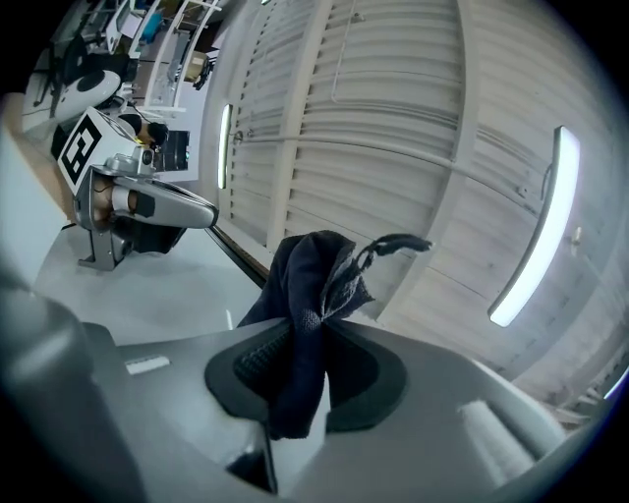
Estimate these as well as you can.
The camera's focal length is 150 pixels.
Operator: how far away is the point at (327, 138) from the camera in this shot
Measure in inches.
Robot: 43 inches.
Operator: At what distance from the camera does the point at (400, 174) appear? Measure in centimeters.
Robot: Roughly 90 centimeters from the viewpoint.
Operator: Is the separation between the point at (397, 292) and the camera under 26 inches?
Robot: no
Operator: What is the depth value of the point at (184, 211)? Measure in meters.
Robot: The camera is 0.10 meters from the point at (184, 211).
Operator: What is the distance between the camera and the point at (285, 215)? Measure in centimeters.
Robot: Its depth is about 167 centimeters.
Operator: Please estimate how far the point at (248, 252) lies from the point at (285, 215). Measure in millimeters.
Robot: My estimate is 621 millimeters.
